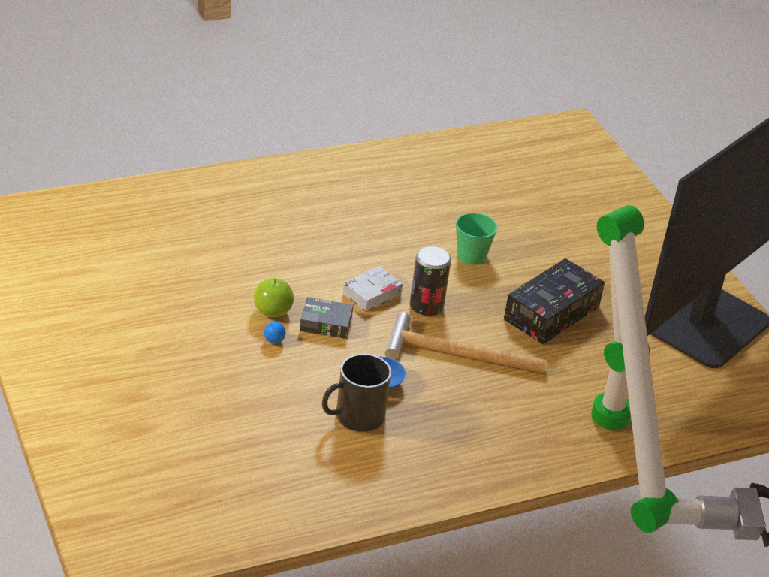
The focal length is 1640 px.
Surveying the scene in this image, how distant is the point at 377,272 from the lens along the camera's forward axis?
3153mm

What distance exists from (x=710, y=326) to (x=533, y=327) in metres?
0.357

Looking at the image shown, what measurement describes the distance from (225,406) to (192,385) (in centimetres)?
7.9

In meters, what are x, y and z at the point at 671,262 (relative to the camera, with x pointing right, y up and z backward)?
(0.498, 0.045, -2.840)

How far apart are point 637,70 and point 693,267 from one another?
9.313 ft

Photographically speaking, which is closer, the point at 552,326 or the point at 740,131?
the point at 552,326

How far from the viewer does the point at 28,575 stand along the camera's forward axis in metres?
3.647

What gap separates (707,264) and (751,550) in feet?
3.892

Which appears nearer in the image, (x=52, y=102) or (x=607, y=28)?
(x=52, y=102)

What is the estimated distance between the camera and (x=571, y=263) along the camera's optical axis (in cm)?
317.9

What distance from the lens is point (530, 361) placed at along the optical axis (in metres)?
2.996

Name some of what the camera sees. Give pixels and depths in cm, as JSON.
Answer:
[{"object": "box", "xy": [326, 318], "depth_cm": 302.9}, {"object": "can", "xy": [429, 281], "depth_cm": 305.1}]

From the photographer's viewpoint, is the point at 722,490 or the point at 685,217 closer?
the point at 685,217

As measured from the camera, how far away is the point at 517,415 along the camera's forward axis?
2914 mm

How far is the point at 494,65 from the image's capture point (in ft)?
18.370

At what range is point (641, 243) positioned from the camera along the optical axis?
132.38 inches

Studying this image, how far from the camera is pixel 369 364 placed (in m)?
2.856

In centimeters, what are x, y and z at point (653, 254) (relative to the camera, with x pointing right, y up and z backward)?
(54.8, 7.0, -333.6)
